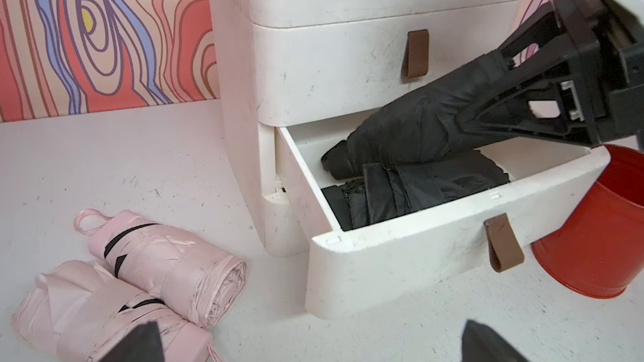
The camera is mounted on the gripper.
**How far ahead of the fingertips, along the gripper's axis, is the white plastic drawer at pixel (371, 263)? [m]**
0.101 m

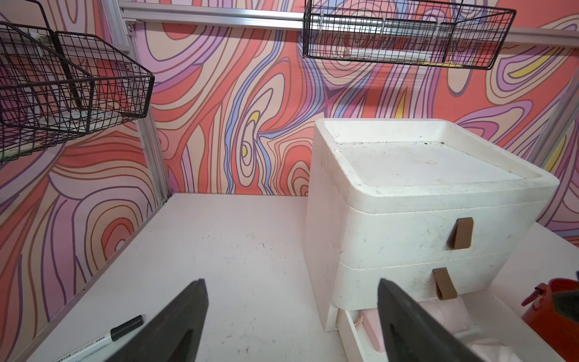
**How far ahead of the fingertips, along the gripper's axis, is the brown drawer handle at pixel (461, 235)? [m]**
0.113 m

